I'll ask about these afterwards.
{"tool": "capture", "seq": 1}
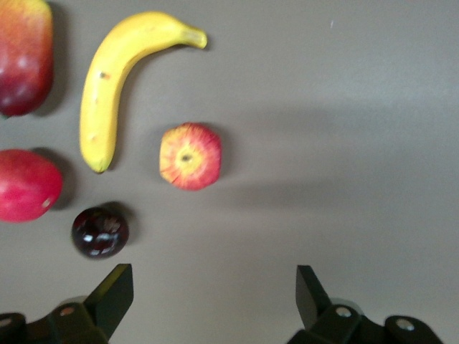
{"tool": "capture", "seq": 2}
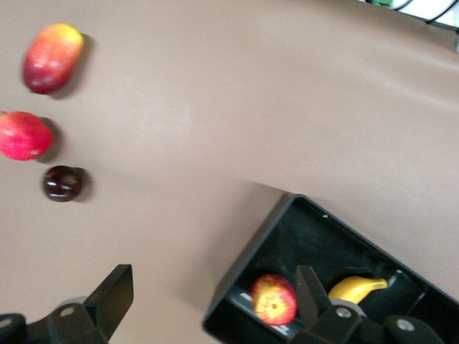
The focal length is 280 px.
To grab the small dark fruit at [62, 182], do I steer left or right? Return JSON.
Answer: {"answer": "left"}
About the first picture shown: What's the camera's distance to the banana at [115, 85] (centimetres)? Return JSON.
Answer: {"answer_cm": 28.5}
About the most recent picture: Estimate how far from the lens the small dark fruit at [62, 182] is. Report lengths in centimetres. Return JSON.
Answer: {"answer_cm": 44.0}
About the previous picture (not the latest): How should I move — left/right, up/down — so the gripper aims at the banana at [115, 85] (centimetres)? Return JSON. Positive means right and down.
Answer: {"right_cm": -10.9, "down_cm": -14.3}
